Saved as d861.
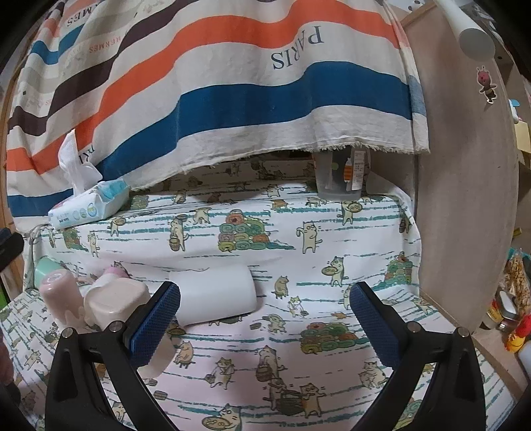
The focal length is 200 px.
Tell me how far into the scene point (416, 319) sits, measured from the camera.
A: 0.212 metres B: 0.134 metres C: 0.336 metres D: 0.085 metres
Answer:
A
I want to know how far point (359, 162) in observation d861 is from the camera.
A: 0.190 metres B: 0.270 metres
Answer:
B
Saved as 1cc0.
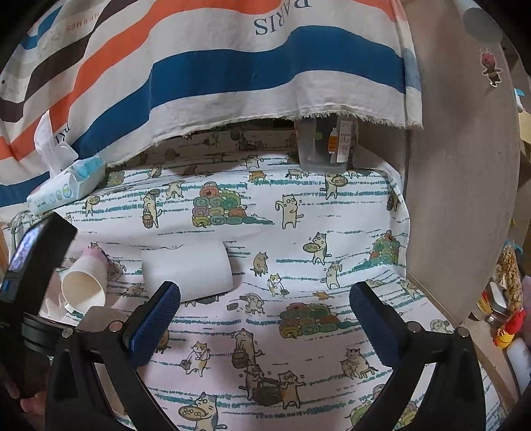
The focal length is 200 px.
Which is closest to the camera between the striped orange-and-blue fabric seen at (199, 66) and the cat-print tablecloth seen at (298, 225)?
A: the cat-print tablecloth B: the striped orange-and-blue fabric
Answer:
B
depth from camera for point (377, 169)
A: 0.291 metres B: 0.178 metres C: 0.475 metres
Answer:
A
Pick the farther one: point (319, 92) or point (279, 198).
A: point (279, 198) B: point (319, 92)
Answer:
A
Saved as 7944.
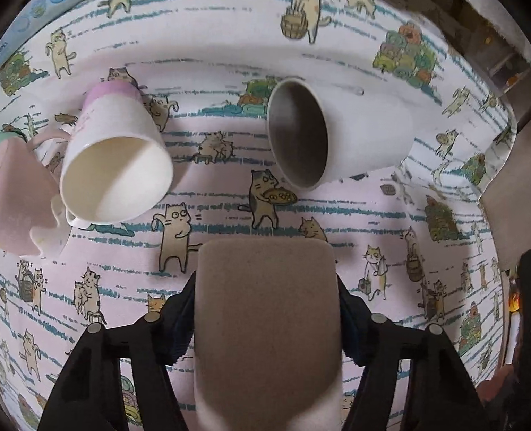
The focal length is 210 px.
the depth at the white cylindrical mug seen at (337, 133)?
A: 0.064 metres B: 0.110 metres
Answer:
B
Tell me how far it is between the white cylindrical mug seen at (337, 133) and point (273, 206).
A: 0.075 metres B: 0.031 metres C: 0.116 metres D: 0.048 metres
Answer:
A
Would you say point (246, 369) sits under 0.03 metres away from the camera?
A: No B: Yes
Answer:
A
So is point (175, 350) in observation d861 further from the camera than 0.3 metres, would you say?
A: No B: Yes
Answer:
A
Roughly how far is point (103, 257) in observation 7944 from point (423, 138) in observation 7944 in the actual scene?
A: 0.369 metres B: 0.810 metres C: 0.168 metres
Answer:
A
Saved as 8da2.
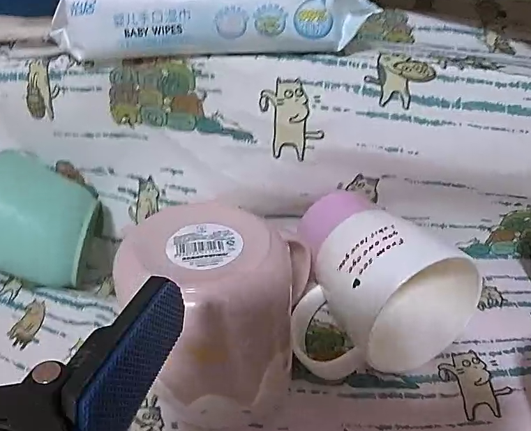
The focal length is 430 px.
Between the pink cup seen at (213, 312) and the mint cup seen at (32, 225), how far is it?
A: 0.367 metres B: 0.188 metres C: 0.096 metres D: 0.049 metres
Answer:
B
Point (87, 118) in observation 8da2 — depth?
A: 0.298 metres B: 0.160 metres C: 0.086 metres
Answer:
A
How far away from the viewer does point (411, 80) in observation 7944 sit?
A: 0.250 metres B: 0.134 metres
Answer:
B
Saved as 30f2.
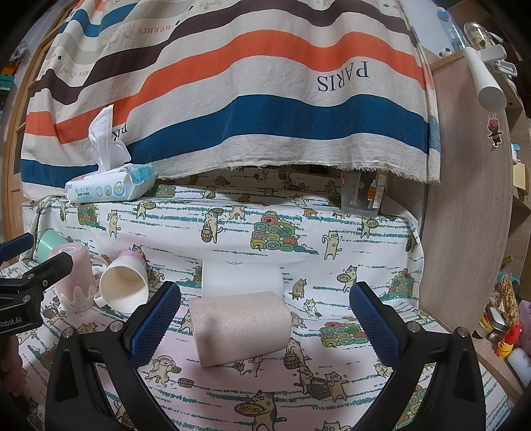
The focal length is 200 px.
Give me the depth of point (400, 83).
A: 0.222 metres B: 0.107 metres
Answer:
A
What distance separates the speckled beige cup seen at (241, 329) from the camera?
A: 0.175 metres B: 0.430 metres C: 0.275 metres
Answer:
A
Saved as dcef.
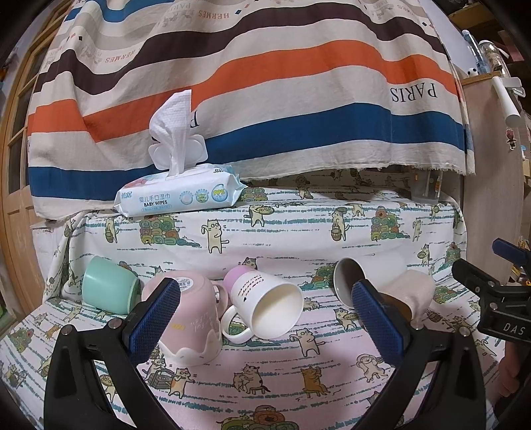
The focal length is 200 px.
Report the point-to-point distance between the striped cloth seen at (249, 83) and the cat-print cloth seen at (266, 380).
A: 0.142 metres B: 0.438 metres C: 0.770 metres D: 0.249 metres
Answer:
B
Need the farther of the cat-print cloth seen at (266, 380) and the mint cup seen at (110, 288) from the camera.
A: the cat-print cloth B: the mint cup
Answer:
B
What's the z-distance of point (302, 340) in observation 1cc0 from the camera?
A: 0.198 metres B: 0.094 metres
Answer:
A
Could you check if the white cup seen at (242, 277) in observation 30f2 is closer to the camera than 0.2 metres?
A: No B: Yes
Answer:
A
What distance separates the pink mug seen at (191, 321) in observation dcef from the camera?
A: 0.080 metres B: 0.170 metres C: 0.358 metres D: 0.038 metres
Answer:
B
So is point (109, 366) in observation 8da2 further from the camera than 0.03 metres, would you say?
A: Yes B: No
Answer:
A
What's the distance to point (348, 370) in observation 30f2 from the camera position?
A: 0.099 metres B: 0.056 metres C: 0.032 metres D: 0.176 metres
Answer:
D
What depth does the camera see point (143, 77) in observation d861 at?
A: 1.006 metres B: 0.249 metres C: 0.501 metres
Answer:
B
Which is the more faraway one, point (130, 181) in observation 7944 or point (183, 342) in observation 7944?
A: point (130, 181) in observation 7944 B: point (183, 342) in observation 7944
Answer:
A
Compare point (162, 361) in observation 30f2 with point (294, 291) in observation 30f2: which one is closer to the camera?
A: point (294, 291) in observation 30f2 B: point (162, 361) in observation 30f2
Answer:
B
